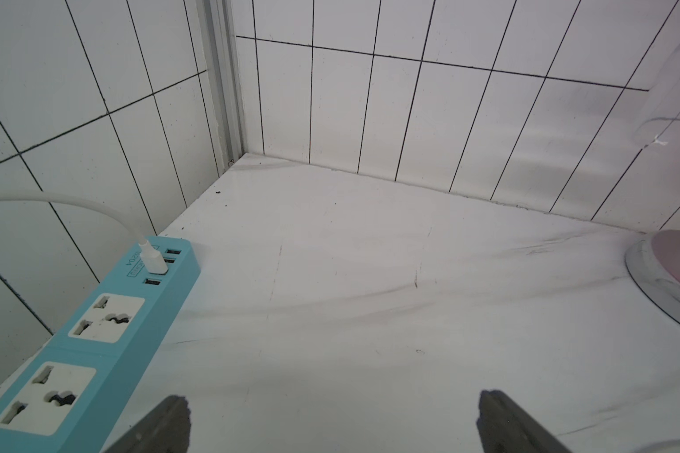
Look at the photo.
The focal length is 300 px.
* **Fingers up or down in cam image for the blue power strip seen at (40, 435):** Down.
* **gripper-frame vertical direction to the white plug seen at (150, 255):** Down.
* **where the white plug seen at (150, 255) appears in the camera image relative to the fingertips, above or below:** Above.
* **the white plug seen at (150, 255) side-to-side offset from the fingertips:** Left 13.9 cm.
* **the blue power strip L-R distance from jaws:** Left 14.7 cm.
